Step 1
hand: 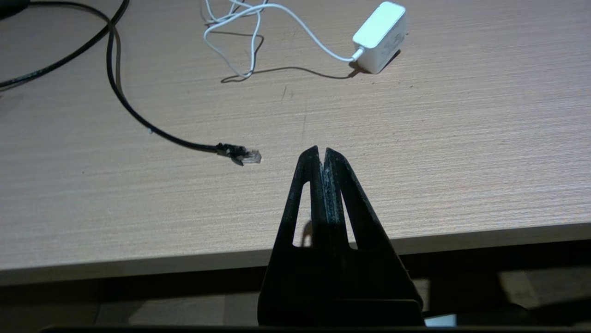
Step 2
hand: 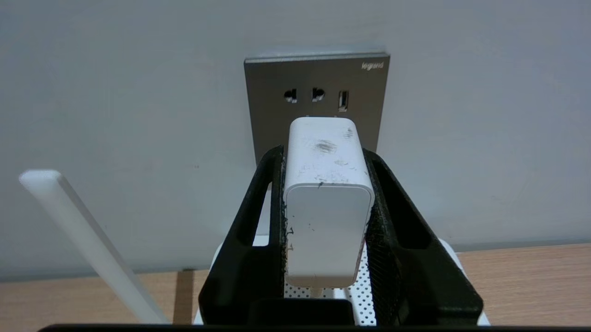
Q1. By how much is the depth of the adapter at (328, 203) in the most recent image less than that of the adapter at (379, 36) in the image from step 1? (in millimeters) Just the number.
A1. 186

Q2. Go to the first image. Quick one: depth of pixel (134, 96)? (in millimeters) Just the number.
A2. 344

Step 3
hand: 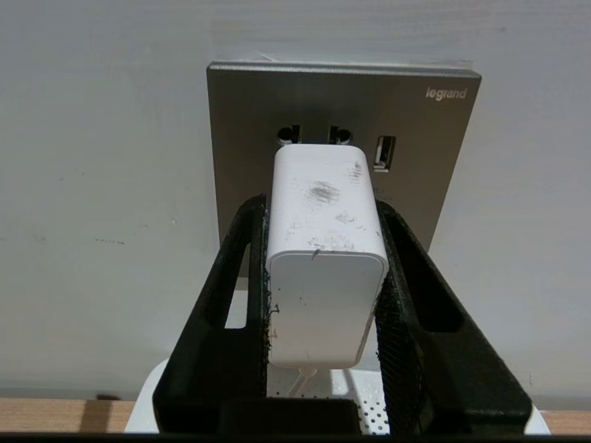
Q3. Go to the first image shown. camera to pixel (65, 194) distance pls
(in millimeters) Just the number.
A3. 270

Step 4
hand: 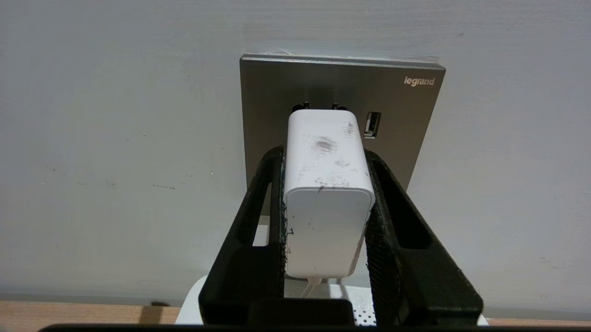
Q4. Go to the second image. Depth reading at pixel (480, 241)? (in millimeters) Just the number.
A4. 266

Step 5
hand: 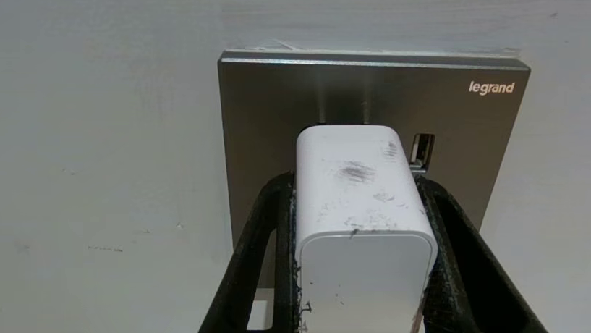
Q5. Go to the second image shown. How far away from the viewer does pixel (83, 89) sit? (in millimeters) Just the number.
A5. 184

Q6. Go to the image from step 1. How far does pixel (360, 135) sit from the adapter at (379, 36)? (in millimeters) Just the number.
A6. 96

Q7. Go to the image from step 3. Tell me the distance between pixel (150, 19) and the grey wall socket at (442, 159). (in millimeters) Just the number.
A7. 105

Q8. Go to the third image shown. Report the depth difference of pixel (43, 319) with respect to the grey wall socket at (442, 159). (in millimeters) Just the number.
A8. 52

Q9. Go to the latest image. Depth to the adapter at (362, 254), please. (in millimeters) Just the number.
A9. 95

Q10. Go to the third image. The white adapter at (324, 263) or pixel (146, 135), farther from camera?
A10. pixel (146, 135)

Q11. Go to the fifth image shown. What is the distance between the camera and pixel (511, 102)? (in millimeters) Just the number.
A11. 131

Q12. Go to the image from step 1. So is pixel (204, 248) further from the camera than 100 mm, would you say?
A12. Yes

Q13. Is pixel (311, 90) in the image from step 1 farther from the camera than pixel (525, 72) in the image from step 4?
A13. Yes

